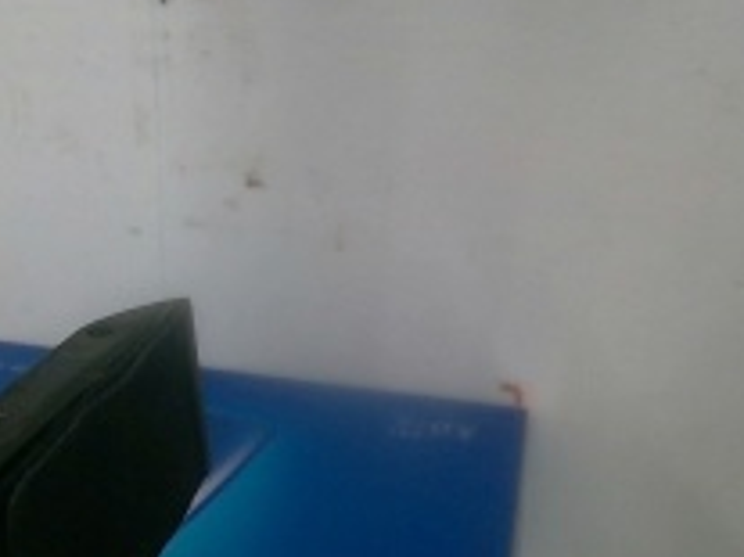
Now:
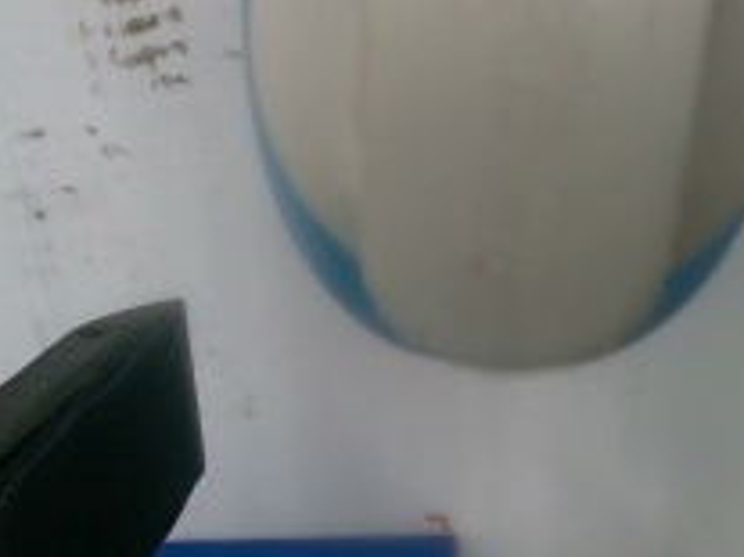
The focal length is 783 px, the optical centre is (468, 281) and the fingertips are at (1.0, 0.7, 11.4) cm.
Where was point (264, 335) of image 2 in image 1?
[368, 165]
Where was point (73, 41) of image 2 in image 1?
out of view
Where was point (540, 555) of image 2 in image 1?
[610, 449]
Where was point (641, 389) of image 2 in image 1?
out of view
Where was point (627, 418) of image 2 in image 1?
[733, 312]
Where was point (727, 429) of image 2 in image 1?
out of view
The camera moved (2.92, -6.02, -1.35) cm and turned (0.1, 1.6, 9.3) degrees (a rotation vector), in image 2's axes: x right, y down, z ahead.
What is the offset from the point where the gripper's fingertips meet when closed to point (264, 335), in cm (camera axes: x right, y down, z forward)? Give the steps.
Same point in image 1: (368, 165)
Lens distortion: small
Corrected for the turn = (368, 165) rotated by (-0.1, -1.6, -9.3) degrees = (328, 185)
Disparity in y = 185 - 335 = -150 px
Pixels from centre = 185 - 281 = -96 px
Depth = (focal length * move down - pixels from centre * move ahead) / disparity = (783 * (-6.02) - (-96) * (-1.35)) / (-150) = (-4713.66 - 129.6) / (-150) = -4843.26 / (-150) = 32.3 cm
Right of the camera = (x - centre x) * depth / focal length = (264 - 468) * 32.3 / 783 = -8.4 cm
Down from the camera = (y - centre y) * depth / focal length = (335 - 281) * 32.3 / 783 = 2.2 cm
From the fingertips = (right, down, depth) - fingertips = (-8.4, 2.2, 32.3) - (1.0, 0.7, 11.4) = (-9.4, 1.5, 20.9) cm
Would the fingertips close on that exact spot? no
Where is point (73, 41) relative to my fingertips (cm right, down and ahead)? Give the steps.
Same point in image 1: out of view, so can't triangulate
Depth ≈ 28.8 cm
Right of the camera = (x - centre x) * depth / focal length = (73 - 468) * 28.8 / 783 = -14.5 cm
Down from the camera = (y - centre y) * depth / focal length = (41 - 281) * 28.8 / 783 = -8.8 cm
From the fingertips = (right, down, depth) - fingertips = (-14.5, -8.8, 28.8) - (1.0, 0.7, 11.4) = (-15.5, -9.5, 17.4) cm
Would the fingertips close on that exact spot? no
